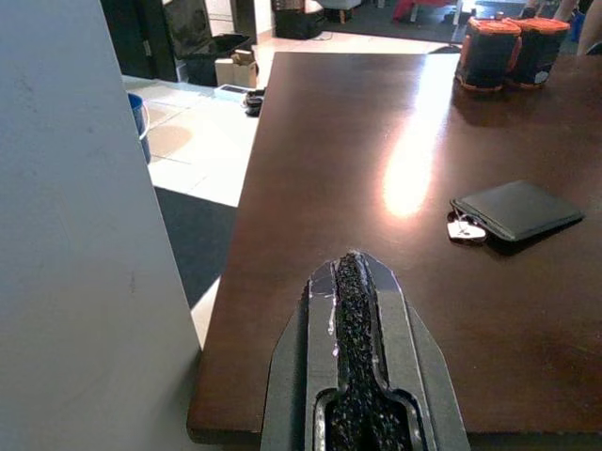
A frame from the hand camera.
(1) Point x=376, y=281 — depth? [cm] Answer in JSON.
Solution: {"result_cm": 8.9}
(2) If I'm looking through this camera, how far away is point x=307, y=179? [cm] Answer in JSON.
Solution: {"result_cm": 38.3}
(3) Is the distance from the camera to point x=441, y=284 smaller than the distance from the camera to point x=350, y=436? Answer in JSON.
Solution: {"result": false}
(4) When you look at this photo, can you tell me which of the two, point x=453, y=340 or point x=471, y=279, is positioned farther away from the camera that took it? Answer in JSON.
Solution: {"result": "point x=471, y=279"}
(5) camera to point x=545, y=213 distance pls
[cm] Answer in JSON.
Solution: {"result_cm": 33.1}
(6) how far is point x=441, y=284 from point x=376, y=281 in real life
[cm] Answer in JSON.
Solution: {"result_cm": 20.6}
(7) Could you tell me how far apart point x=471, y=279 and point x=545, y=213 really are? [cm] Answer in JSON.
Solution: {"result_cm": 11.6}
